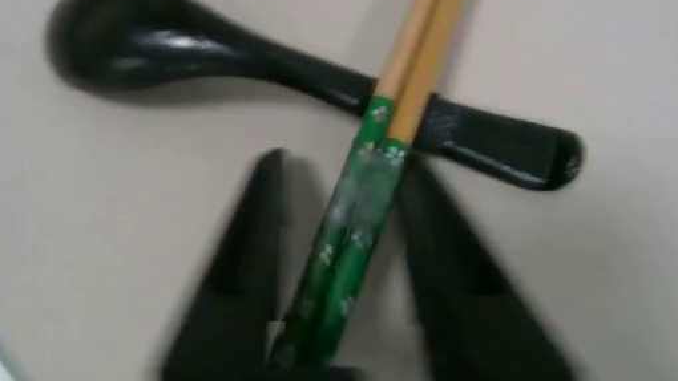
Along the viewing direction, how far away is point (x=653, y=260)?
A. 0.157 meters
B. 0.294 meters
A
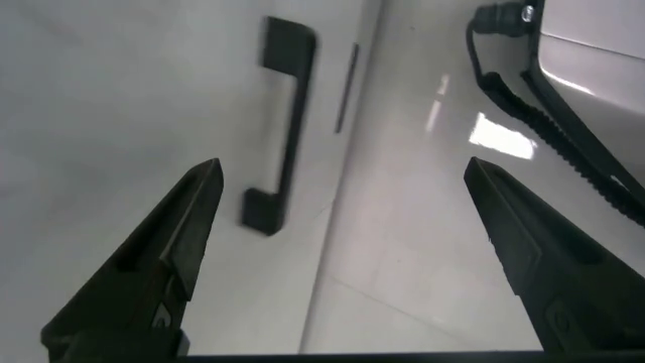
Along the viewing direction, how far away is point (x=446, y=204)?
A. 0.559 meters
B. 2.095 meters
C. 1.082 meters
A
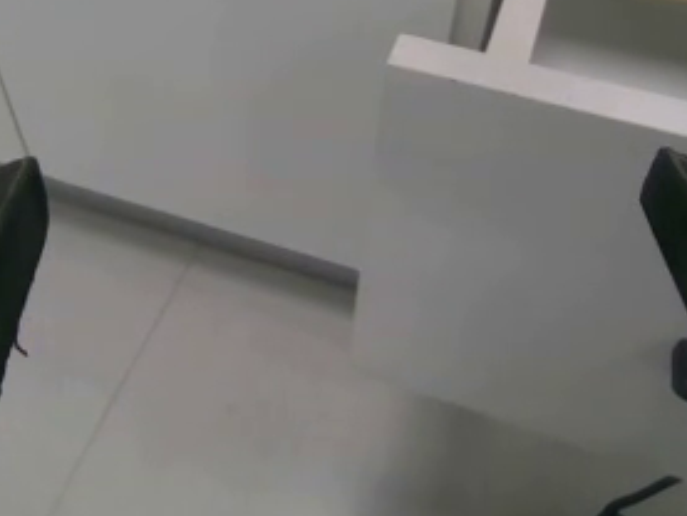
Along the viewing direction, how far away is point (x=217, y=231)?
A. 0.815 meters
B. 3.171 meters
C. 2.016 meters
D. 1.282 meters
A
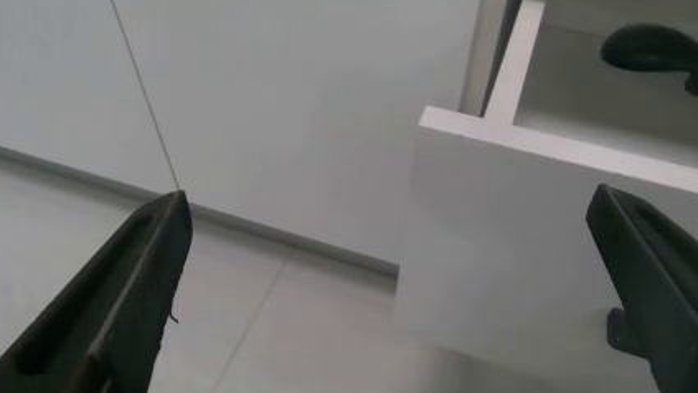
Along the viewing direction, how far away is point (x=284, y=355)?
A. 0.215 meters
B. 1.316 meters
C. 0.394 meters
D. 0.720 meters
D
